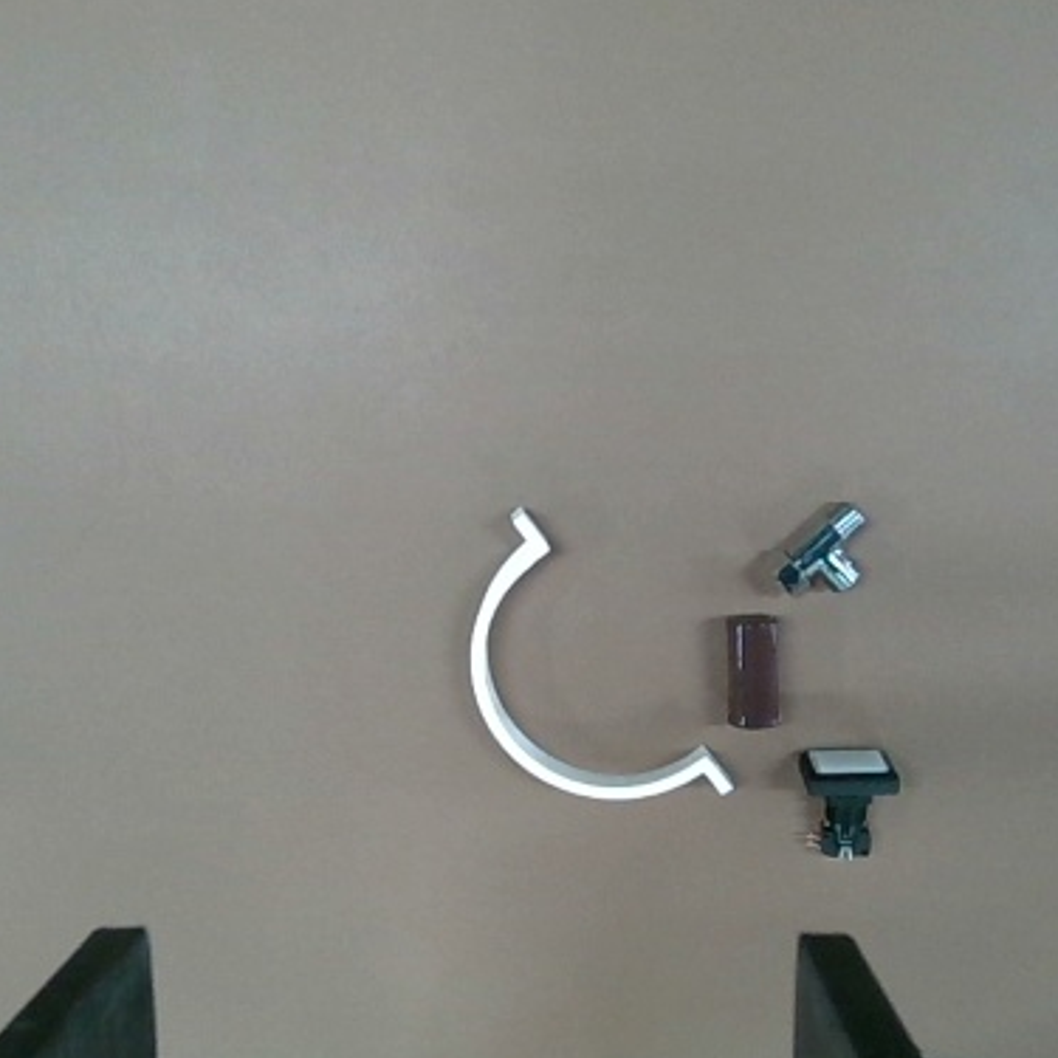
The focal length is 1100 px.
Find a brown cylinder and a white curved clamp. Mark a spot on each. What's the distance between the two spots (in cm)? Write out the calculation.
Brown cylinder: pixel (754, 709), depth ≈ 61.0 cm
White curved clamp: pixel (698, 765), depth ≈ 62.3 cm
Gap in the image plane ≈ 4.5 cm
Depth gap = 62.3 − 61.0 = 1.3 cm
Total distance = √(gap in the image plane² + depth gap²) = √(4.5² + 1.3²) = 4.7 cm
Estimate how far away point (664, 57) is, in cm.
58.3
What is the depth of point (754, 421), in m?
0.612
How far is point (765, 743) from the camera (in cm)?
64.2
